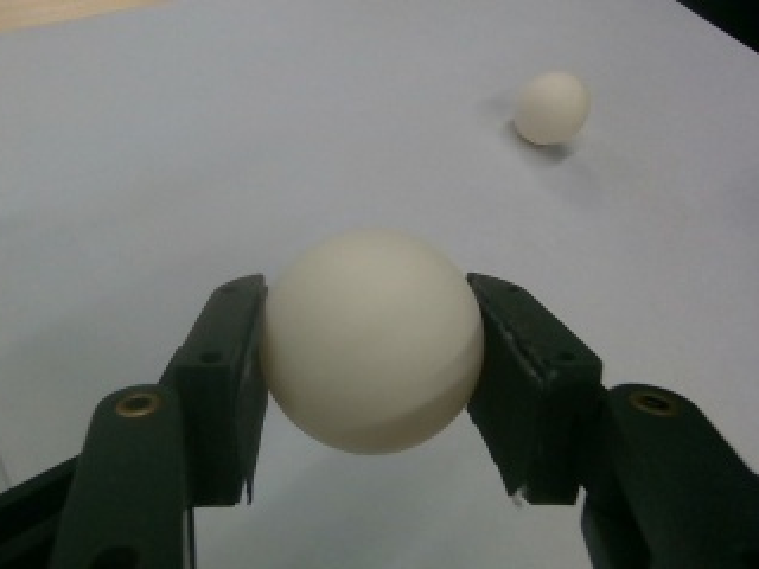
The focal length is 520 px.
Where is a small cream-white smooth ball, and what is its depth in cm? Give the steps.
Location: (553, 100)
Opposite edges: (518, 107), (589, 107)
Size in pixels = 589 - 518 = 71 px
True size: about 3.7 cm
Depth = focal length * true size / size in pixels = 520 * 3.7 / 71 = 27.1 cm
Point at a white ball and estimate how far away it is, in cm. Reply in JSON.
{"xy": [373, 323], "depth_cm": 7.0}
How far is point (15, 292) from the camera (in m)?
0.195
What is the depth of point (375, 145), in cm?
27.8
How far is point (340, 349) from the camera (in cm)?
7.1
